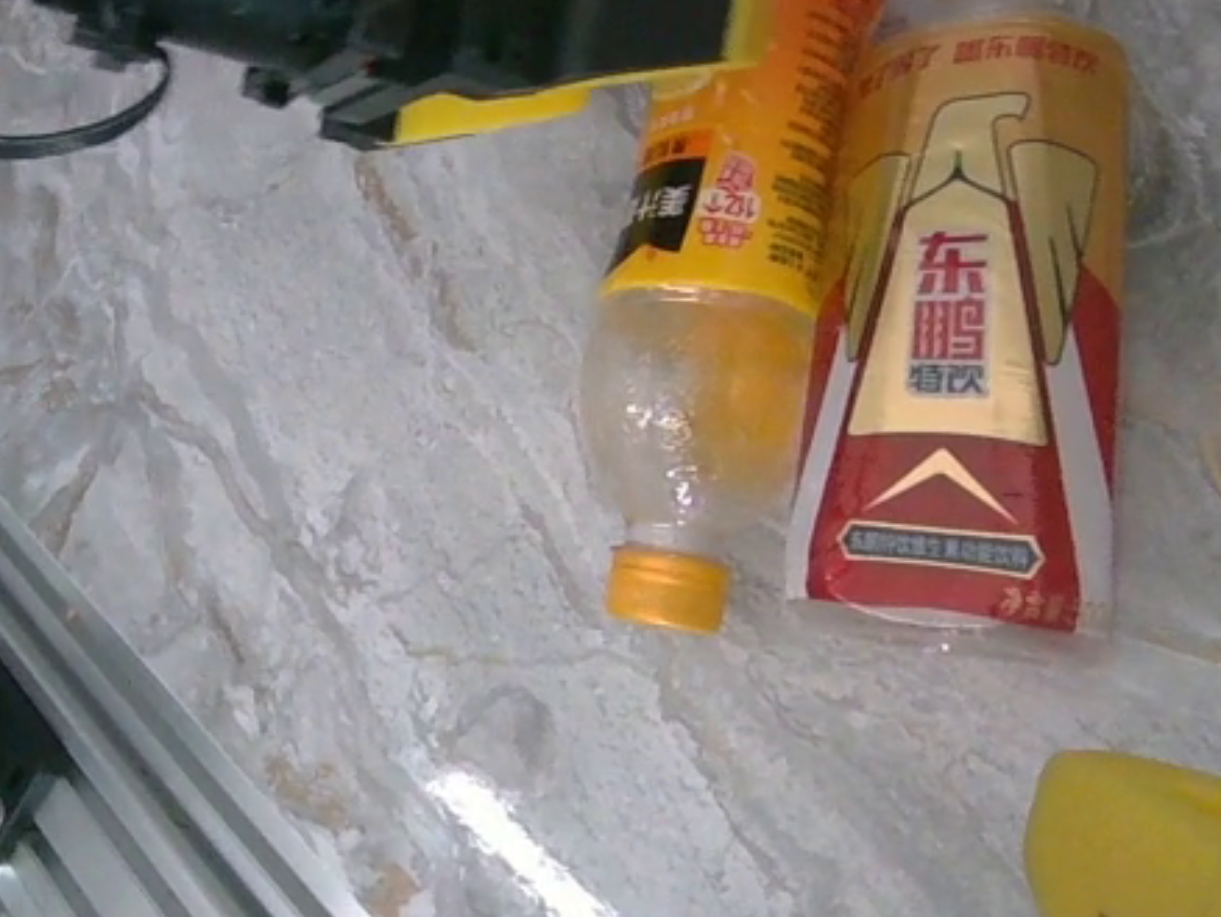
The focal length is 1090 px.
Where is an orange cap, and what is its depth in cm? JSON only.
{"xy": [667, 589], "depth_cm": 26.8}
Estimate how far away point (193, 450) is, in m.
0.426
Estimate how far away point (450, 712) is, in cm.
33.9
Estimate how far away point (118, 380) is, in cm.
46.0
